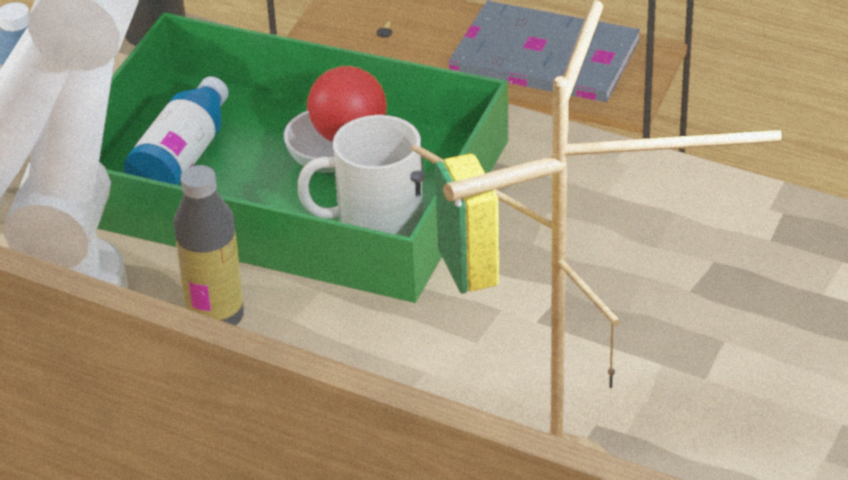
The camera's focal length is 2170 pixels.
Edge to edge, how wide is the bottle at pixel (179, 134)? 0.2 feet
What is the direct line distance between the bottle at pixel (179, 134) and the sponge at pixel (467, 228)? 2.0 feet
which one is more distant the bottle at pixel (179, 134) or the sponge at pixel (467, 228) the bottle
